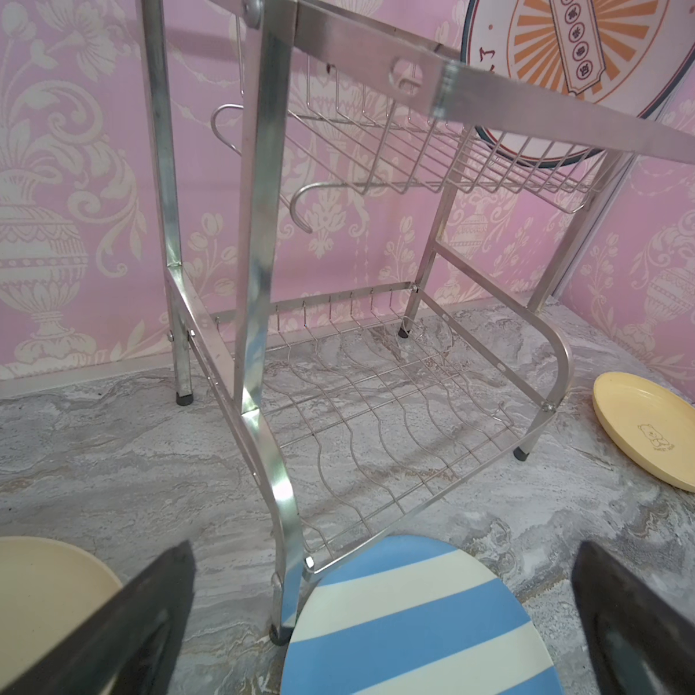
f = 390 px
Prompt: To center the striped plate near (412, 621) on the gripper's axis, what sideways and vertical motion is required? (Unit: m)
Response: 0.025 metres to the right, 0.229 metres down

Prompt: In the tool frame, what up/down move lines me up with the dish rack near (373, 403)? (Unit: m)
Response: 0.188 metres down

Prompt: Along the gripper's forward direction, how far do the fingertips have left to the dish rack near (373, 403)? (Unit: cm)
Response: 32.9 centimetres

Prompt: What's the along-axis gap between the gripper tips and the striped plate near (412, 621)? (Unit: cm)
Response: 11.7 centimetres

